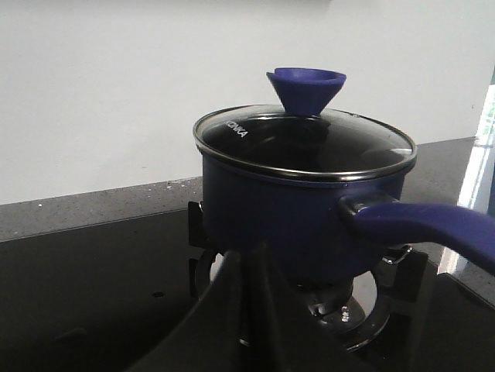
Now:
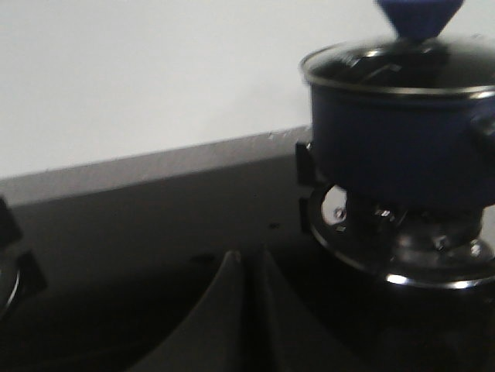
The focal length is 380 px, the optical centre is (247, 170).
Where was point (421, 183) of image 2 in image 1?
[295, 258]
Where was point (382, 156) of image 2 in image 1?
[261, 232]
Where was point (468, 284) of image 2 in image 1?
hidden
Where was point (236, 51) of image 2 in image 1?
[134, 100]
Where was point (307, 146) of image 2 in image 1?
[199, 205]
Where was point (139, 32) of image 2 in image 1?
[25, 73]
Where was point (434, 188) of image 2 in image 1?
[306, 264]
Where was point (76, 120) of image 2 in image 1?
out of view
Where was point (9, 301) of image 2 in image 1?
out of view
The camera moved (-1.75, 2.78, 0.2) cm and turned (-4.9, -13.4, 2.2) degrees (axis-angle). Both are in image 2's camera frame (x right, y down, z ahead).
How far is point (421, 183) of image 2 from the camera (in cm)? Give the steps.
In image 1: (295, 258)
Lens distortion: small
Corrected for the turn = (295, 258) rotated by (4.9, 13.4, -2.2) degrees = (391, 225)
Parallax in y = 225 − 183 = 42 px
Pixels from centre = 225 − 170 = 55 px
Depth = (focal length × move down − pixels from centre × move ahead) / parallax = (380 × 2.78 − 55 × 0.2) / 42 = (1056.4 − 11) / 42 = 1045.4 / 42 = 24.9 cm
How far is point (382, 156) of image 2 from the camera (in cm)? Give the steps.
In image 1: (261, 232)
Lens distortion: small
Corrected for the turn = (261, 232) rotated by (4.9, 13.4, -2.2) degrees = (354, 198)
Parallax in y = 198 − 156 = 42 px
Pixels from centre = 198 − 170 = 28 px
Depth = (focal length × move down − pixels from centre × move ahead) / parallax = (380 × 2.78 − 28 × 0.2) / 42 = (1056.4 − 5.6) / 42 = 1050.8 / 42 = 25.0 cm
